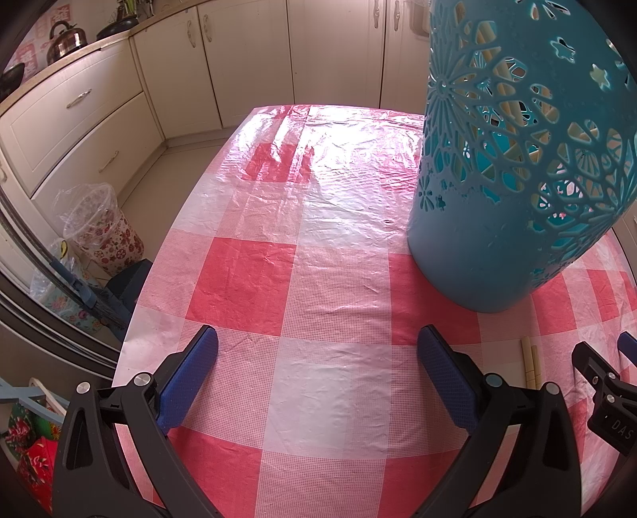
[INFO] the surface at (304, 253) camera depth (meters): 0.14
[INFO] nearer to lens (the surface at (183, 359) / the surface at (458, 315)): surface at (183, 359)
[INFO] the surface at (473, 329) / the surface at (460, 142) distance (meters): 0.10
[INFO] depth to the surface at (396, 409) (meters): 0.09
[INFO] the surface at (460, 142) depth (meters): 0.07
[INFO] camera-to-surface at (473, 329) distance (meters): 0.11
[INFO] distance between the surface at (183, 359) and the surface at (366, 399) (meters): 0.08
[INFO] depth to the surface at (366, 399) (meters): 0.09
